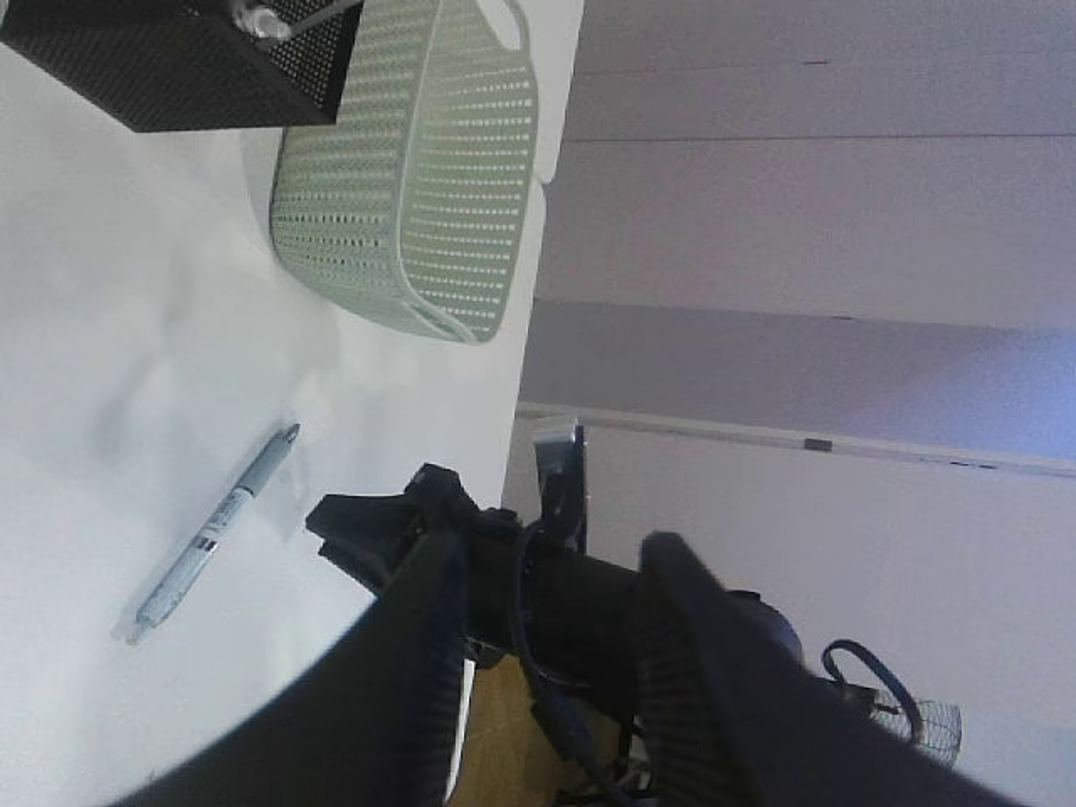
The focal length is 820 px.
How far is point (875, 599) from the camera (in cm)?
139.5
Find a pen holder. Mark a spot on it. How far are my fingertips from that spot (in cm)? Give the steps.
Where the fingertips would meet: at (554, 593), depth ~ 12.0 cm
Pen holder: at (170, 66), depth ~ 32.0 cm
Ahead = object depth - fingertip depth = 32.0 - 12.0 = 20.0 cm
Right of the fingertips ~ -14.4 cm
Down from the fingertips ~ -15.0 cm
Straight-line distance = sqrt(ahead**2 + right**2 + down**2) = sqrt(20.0**2 + (-14.4)**2 + (-15.0)**2) = 28.9 cm
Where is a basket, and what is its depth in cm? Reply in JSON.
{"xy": [424, 234], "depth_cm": 59.3}
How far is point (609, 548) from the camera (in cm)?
154.2
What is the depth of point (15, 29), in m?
0.323
